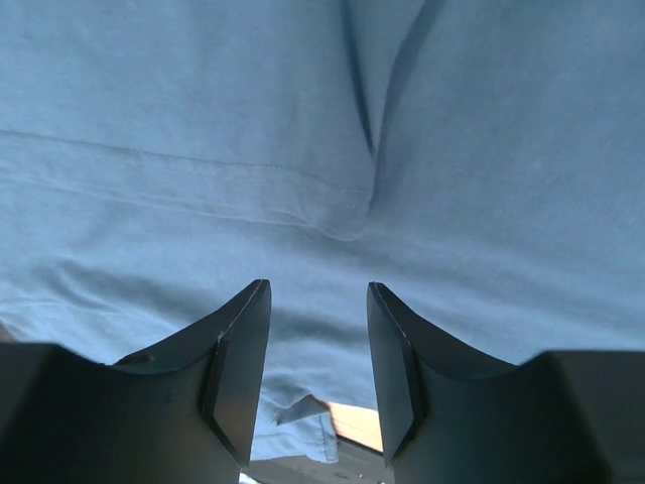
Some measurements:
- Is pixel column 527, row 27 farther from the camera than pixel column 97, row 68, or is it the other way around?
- Pixel column 97, row 68.
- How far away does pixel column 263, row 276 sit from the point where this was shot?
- 7.9 inches.
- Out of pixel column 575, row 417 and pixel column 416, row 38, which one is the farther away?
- Pixel column 416, row 38.
